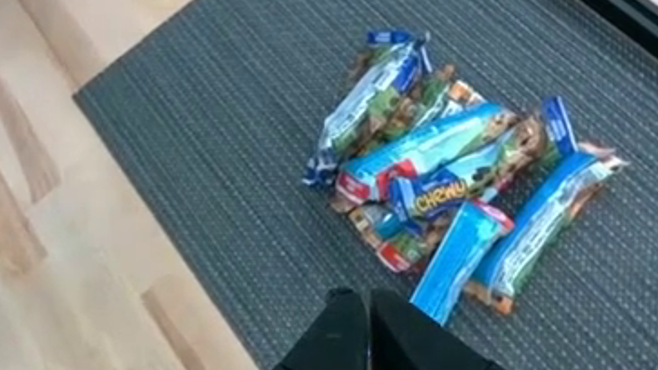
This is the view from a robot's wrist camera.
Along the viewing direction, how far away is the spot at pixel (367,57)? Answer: 17.8 inches.
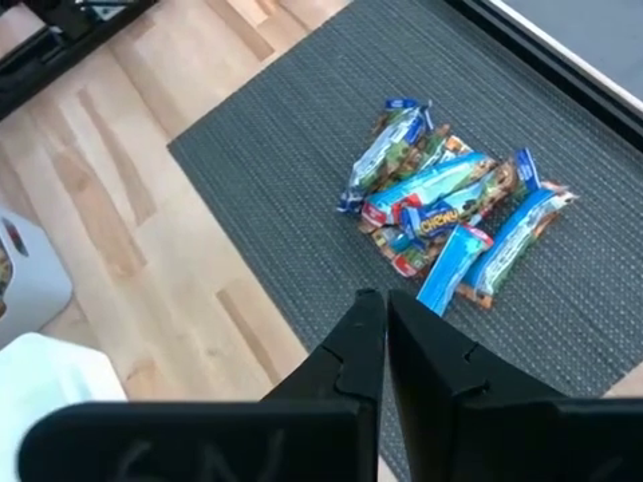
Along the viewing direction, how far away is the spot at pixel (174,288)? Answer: 18.4 inches.
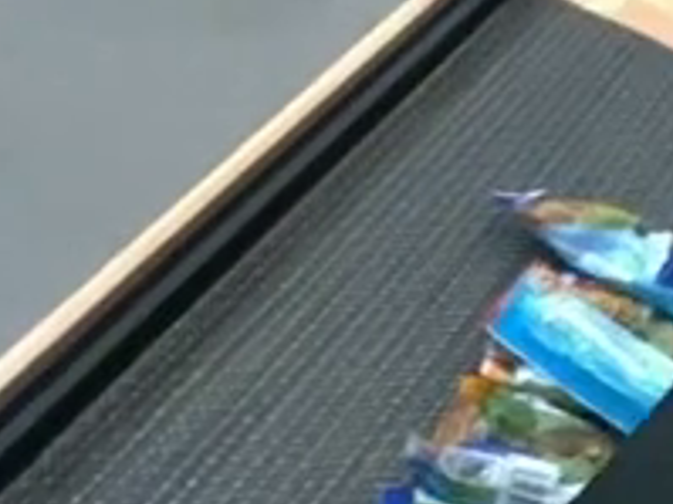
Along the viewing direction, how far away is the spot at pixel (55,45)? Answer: 71.4 inches.
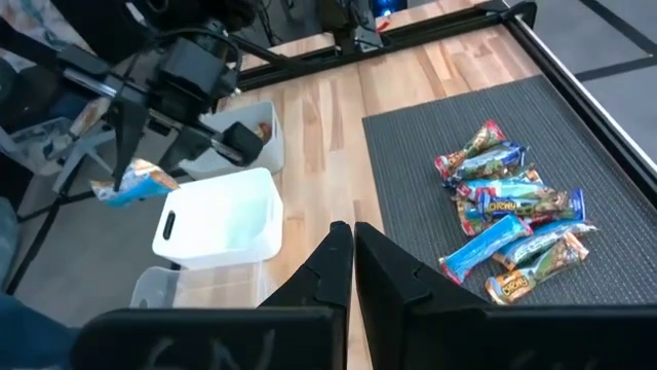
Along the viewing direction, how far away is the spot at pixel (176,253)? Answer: 21.9 inches.
